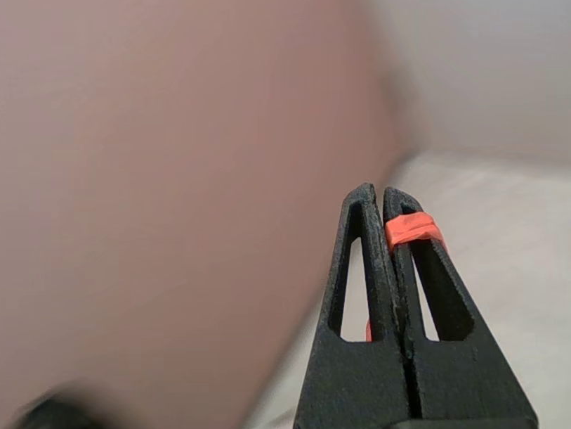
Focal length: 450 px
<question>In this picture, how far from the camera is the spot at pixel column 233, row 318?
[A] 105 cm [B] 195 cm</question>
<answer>A</answer>
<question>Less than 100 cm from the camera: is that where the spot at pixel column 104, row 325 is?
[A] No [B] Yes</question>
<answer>B</answer>
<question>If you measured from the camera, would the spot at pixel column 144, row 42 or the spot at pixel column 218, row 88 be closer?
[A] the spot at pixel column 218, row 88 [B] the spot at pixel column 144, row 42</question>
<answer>B</answer>
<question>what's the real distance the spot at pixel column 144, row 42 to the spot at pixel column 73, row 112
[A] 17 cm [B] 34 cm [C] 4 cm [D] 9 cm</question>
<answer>A</answer>
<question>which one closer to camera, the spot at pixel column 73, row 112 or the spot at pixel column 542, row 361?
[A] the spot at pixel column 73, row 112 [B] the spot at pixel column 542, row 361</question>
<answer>A</answer>
